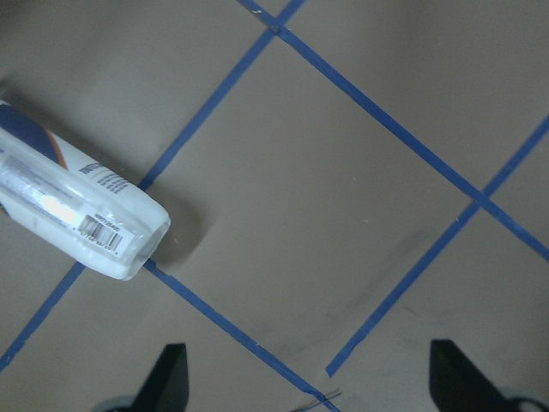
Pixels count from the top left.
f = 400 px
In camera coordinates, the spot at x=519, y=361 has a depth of 14.7 inches.
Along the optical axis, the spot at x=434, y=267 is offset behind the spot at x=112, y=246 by 2.9 inches.
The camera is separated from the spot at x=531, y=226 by 14.3 inches.
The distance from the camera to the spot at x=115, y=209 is 11.7 inches.
